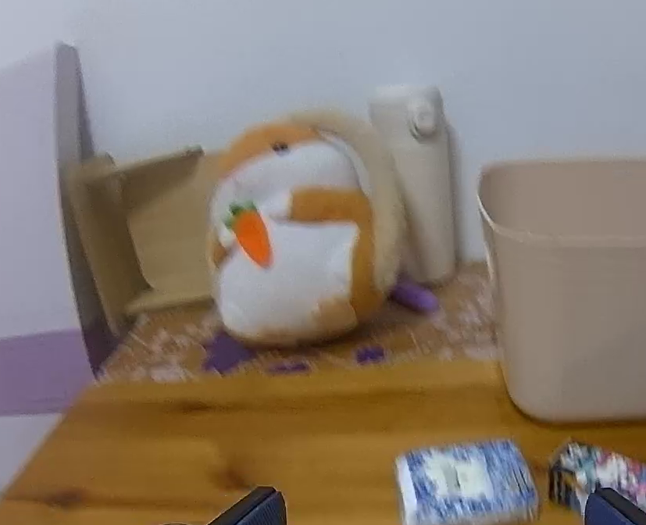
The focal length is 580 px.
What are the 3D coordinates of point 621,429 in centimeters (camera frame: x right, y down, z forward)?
(17.0, 9.3, 29.3)

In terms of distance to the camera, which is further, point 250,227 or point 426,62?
point 426,62

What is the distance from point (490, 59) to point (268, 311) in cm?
30.8

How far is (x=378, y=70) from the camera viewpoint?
0.53m

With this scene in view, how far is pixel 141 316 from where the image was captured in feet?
1.92

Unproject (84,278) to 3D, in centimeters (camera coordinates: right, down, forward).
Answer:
(-24.5, 0.8, 56.3)

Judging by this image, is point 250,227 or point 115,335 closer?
point 250,227

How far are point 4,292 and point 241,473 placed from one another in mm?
407

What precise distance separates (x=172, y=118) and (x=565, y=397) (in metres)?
0.47

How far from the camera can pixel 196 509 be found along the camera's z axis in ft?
0.98

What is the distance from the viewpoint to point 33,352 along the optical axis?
0.58m

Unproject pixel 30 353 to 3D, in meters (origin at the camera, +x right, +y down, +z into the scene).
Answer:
(-0.325, 0.085, 0.579)

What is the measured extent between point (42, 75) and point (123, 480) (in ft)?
1.38

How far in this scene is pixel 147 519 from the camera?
0.30 metres

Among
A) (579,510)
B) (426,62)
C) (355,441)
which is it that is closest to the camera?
(579,510)

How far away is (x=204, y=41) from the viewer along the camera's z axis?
547mm

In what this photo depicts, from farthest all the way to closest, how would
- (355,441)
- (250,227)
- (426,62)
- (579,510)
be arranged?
(426,62)
(250,227)
(355,441)
(579,510)

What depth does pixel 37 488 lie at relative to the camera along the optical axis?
0.34 metres

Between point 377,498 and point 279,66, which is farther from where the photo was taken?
point 279,66

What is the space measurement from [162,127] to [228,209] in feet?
0.71

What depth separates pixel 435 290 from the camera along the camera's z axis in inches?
20.51

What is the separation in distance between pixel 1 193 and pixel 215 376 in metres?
0.34

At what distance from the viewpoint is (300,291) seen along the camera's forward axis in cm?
40.7
